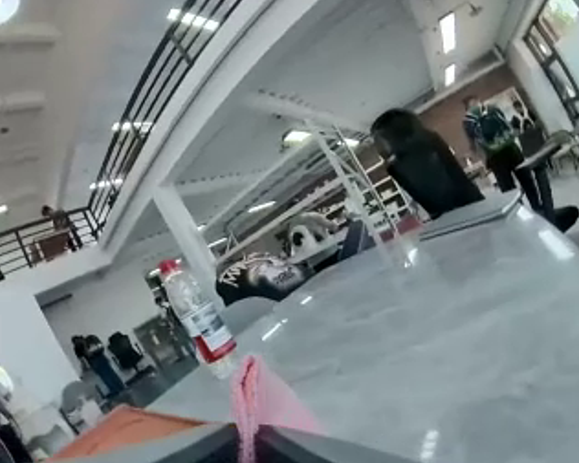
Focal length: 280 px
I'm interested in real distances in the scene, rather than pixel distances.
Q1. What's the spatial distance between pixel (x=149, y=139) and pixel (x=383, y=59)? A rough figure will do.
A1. approx. 3.3 meters

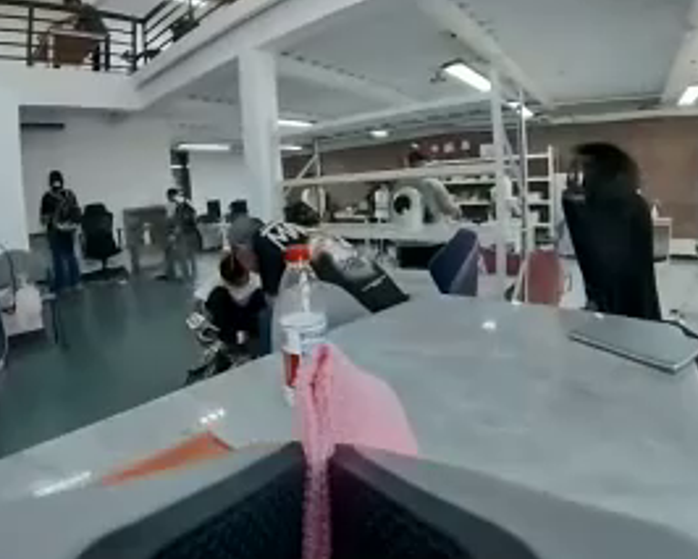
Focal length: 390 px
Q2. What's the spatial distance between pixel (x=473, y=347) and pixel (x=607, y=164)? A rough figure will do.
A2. approx. 0.8 meters

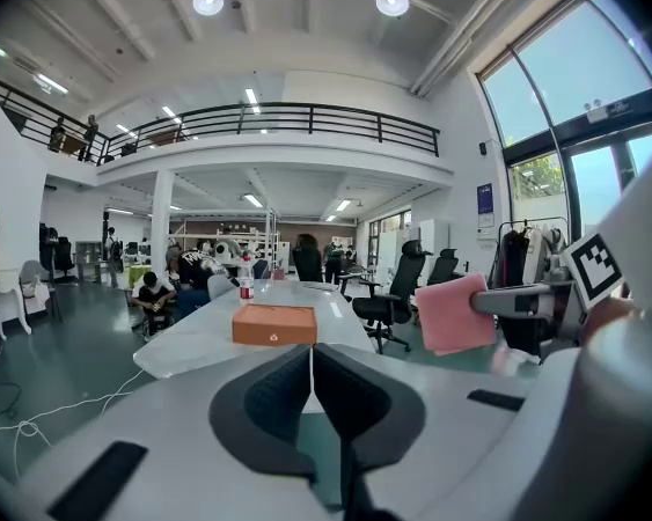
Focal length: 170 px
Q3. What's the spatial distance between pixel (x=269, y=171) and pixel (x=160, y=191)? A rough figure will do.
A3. approx. 2.2 meters

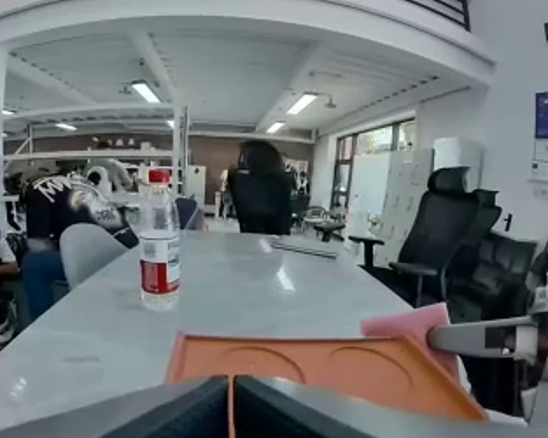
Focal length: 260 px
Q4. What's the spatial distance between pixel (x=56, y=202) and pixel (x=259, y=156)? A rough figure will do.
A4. approx. 1.0 meters

